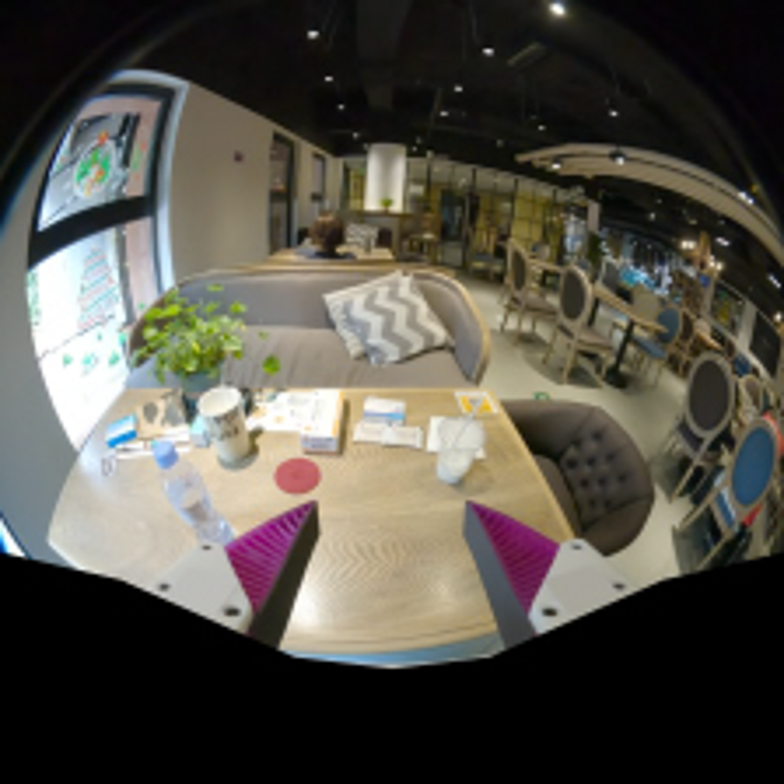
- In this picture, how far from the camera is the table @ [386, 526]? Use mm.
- The depth is 478 mm.
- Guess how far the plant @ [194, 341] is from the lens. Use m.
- Estimated at 0.558 m.
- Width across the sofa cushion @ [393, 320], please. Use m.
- Close to 0.352 m.
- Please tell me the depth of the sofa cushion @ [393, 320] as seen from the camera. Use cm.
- It's roughly 137.6 cm from the lens.
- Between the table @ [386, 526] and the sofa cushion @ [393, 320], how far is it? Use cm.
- Roughly 105.3 cm in a straight line.
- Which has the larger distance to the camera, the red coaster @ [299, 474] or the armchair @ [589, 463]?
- I think the armchair.
